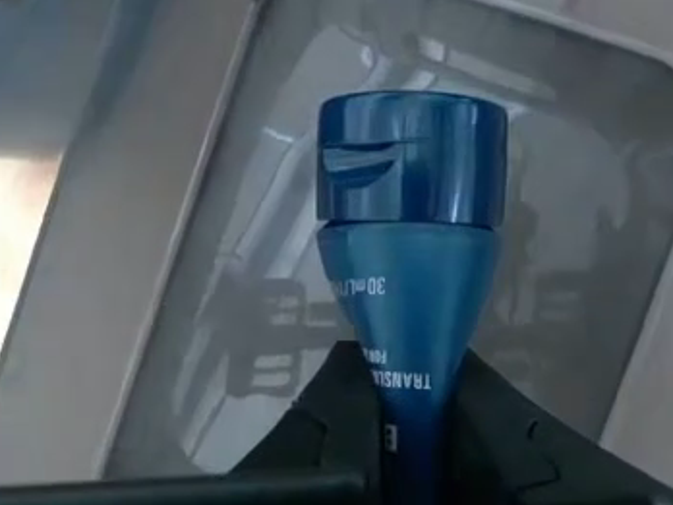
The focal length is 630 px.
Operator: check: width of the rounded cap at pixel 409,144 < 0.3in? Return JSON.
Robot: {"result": false}
